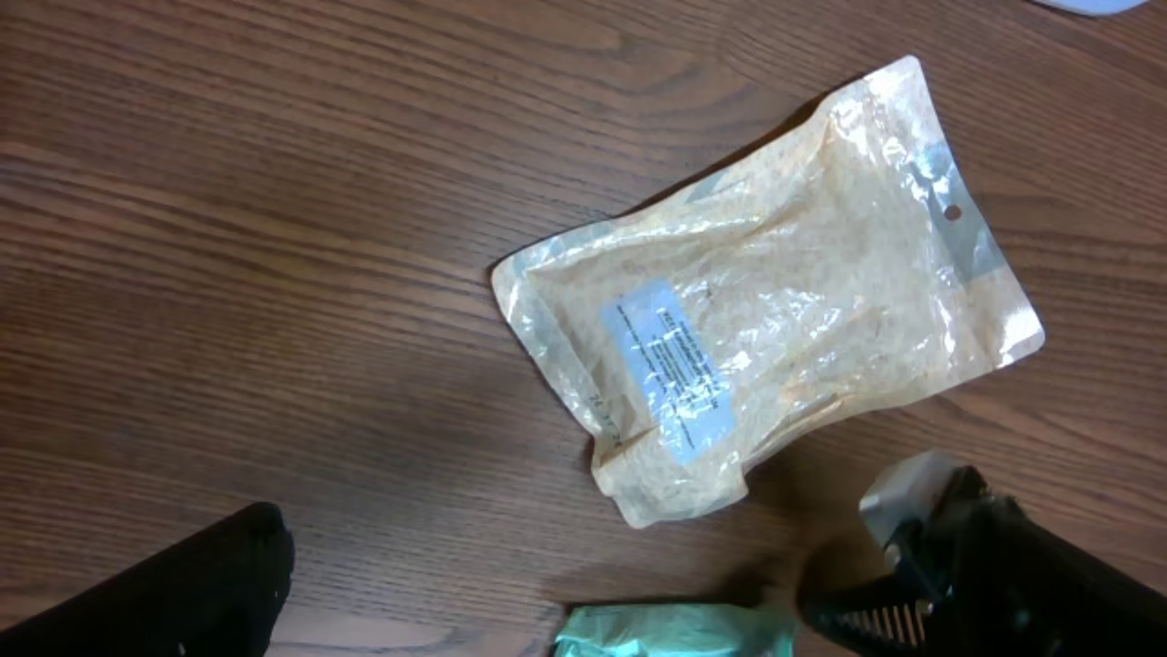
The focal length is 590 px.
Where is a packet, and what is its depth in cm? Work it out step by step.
Location: (795, 298)
Edge pixels: (567, 405), (972, 202)
Span in the image = √((972 − 567)² + (405 − 202)²) = 453 px
Real span ≈ 22.1 cm
Depth = focal length × real span ÷ span in the image = 590 × 22.1 ÷ 453 = 28.8 cm
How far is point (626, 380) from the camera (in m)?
0.25
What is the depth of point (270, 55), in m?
0.24
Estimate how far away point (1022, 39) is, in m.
0.32
